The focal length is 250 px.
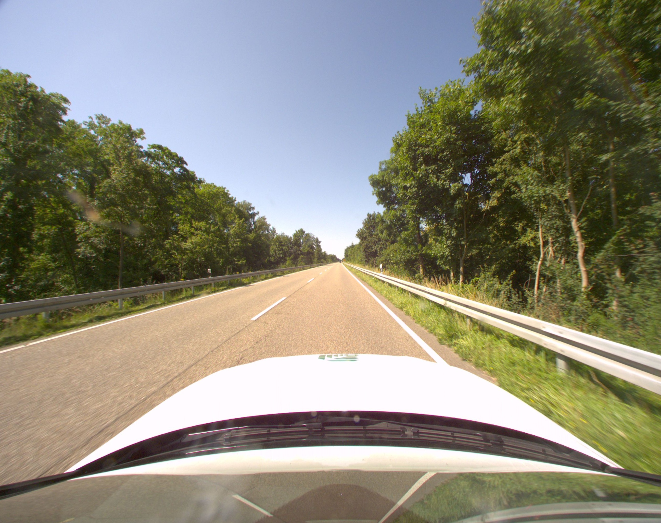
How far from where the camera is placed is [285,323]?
6208mm

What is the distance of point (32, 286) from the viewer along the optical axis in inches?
498

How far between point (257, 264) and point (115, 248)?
22032 millimetres

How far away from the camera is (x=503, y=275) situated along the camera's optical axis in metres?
25.6

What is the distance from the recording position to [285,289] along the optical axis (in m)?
14.3

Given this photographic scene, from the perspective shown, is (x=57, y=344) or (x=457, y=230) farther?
(x=457, y=230)

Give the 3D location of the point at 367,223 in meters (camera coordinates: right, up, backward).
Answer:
(5.87, 6.57, -45.31)

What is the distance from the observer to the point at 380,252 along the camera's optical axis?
41.0m

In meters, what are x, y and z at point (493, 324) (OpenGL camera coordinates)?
(2.52, -1.01, -3.93)

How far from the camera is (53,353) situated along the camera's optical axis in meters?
4.43

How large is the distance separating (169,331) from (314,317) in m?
3.46

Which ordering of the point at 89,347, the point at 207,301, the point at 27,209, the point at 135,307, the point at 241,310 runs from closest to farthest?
the point at 89,347, the point at 241,310, the point at 135,307, the point at 207,301, the point at 27,209

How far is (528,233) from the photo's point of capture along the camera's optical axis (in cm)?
1264

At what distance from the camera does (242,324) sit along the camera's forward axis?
20.2 ft

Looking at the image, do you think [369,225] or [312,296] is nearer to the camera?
[312,296]

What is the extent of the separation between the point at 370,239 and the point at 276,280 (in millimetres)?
25574

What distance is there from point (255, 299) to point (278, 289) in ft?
11.9

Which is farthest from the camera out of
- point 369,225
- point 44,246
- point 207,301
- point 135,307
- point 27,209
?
point 369,225

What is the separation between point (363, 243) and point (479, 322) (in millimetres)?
40500

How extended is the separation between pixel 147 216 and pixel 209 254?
802 cm

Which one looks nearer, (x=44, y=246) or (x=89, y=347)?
(x=89, y=347)

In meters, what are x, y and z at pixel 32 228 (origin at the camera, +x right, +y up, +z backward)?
(-15.24, 1.58, -12.44)

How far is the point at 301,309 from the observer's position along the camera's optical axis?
8.00 m
